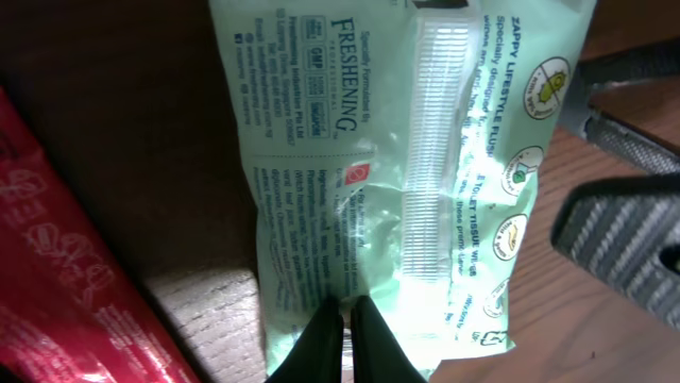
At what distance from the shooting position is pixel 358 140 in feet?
0.26

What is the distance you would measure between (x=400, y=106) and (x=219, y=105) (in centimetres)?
4.2

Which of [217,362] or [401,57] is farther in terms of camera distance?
[217,362]

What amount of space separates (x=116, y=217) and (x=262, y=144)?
3.9 centimetres

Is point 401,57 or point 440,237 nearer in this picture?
point 401,57

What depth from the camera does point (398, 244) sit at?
0.10m

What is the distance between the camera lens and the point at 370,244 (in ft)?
0.29

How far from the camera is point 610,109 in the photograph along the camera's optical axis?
0.456 ft

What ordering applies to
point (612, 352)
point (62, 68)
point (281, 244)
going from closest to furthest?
point (62, 68)
point (281, 244)
point (612, 352)

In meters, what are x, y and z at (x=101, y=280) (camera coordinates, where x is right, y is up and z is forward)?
(-0.054, -0.020, 0.077)

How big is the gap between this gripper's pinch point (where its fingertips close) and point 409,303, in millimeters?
23

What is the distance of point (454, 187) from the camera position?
3.56 inches

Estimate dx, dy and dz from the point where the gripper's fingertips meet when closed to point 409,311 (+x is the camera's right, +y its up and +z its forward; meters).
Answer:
(0.022, -0.002, 0.009)

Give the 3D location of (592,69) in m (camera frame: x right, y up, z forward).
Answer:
(0.082, 0.039, 0.110)

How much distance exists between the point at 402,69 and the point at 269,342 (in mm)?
87

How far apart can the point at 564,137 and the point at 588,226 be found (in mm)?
90

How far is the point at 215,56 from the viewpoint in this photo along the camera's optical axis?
77mm

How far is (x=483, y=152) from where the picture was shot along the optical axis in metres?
0.09

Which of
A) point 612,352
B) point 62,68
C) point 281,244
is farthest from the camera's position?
point 612,352

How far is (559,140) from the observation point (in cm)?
13.3

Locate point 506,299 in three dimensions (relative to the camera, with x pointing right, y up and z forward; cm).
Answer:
(5.4, -3.5, 11.2)

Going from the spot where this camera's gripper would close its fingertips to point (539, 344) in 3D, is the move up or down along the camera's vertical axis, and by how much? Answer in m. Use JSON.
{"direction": "down", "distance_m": 0.047}

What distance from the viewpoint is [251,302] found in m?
0.10

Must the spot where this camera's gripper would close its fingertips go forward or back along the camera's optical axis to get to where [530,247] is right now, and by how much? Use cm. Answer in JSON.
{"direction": "forward", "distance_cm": 5.3}

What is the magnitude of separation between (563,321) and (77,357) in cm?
21.0
